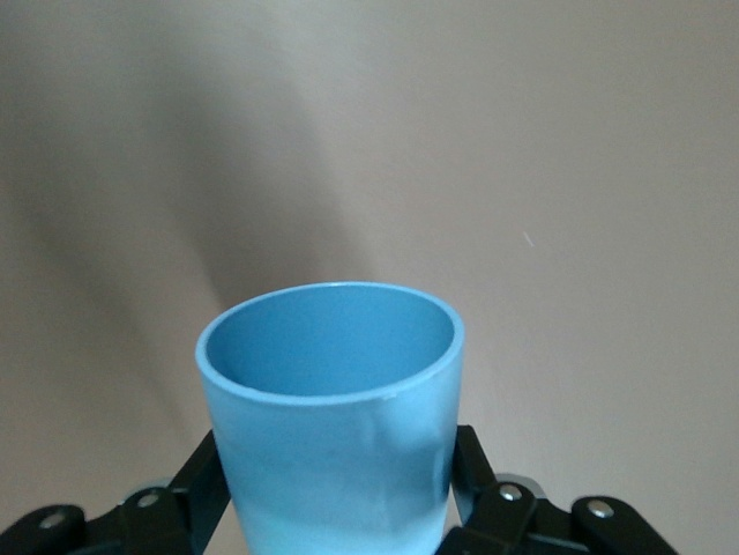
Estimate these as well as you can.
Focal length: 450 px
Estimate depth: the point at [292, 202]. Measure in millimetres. 272 mm
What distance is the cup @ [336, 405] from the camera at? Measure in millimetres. 108 mm
